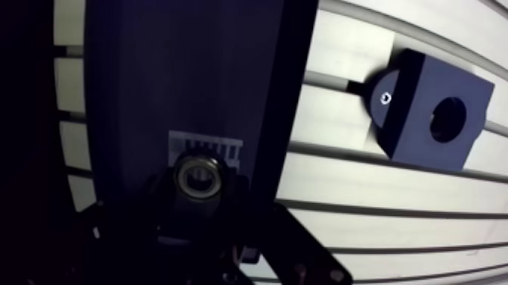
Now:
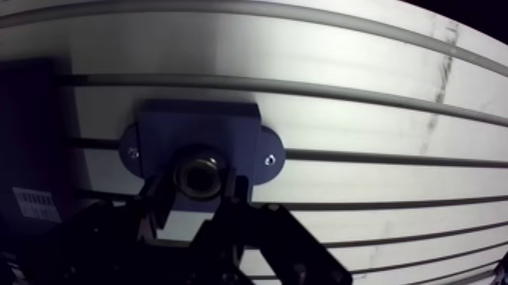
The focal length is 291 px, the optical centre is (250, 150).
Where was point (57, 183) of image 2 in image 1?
[262, 128]
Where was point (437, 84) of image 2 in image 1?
out of view
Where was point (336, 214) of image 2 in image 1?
[486, 184]
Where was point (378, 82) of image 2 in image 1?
out of view
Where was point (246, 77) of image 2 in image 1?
[468, 52]
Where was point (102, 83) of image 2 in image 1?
[362, 20]
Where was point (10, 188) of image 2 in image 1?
[163, 132]
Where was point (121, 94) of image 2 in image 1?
[382, 36]
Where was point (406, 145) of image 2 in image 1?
out of view
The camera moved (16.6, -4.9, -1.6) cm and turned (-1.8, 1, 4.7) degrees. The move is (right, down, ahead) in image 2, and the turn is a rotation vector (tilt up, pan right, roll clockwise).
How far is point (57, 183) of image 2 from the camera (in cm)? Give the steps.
In image 1: (262, 128)
Lens distortion: too large to triangulate
Depth ≈ 20.5 cm
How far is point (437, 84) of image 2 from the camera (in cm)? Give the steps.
In image 1: out of view, so can't triangulate
Depth ≈ 19.2 cm
